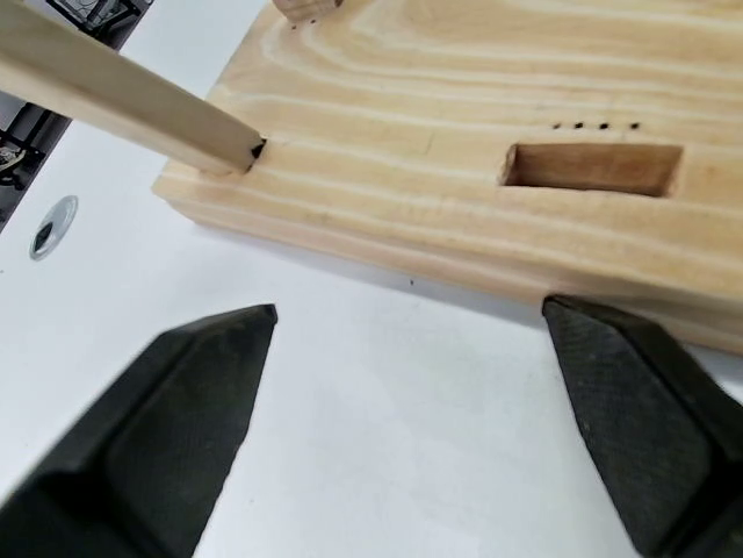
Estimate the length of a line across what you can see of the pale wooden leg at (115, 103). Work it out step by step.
True size ≈ 2.5 cm
Endpoints: (103, 128), (135, 64)
Apparent size = √((135 - 103)² + (128 - 64)²) = 72 px
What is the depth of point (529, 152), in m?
0.101
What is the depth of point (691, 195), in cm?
7.9
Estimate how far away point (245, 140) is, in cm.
14.6
